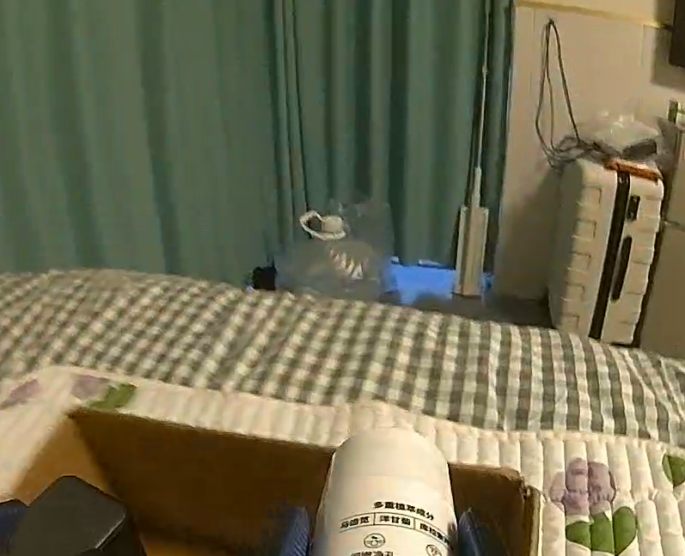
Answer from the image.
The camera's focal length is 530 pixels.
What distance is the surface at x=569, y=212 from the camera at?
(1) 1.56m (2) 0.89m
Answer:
(1) 1.56m
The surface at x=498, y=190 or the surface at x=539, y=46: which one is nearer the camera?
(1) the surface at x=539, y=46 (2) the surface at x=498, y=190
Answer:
(1) the surface at x=539, y=46
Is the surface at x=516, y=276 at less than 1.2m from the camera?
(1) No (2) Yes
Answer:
(1) No
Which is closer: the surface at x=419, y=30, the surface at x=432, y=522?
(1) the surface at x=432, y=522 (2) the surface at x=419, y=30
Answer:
(1) the surface at x=432, y=522
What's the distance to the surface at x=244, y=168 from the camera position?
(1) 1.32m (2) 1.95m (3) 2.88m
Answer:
(2) 1.95m
